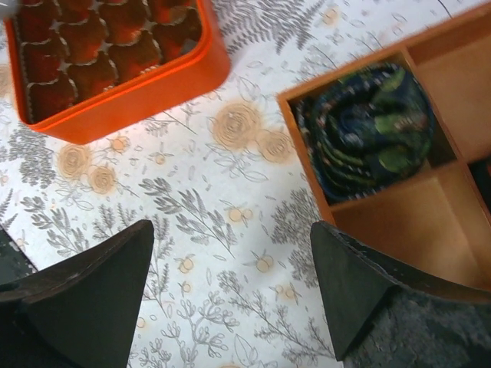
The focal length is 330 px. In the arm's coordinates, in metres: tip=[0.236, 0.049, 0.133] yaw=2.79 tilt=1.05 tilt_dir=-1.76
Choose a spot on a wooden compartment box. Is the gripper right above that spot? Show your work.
Wooden compartment box: pixel (479, 59)
Spot straight below the gripper: (276, 232)
Offset right in the picture ≈ 0.157 m
Offset up in the picture ≈ 0.127 m
Picture right, in the arm's axes = (cos(yaw), sin(yaw)) = (cos(2.79), sin(2.79)) = (-0.939, 0.344)
Picture up, in the arm's axes = (-sin(yaw), cos(yaw)) = (-0.344, -0.939)
Move = offset right × picture right + offset up × picture up = 0.157 × (-0.939, 0.344) + 0.127 × (-0.344, -0.939) = (-0.191, -0.065) m
New position = tip + move = (0.236, 0.049) + (-0.191, -0.065) = (0.045, -0.016) m
Distance to move = √((-0.191)² + (-0.065)²) = 0.202 m
Lined up (within 0.02 m)? 0.202 ≥ 0.02, so no
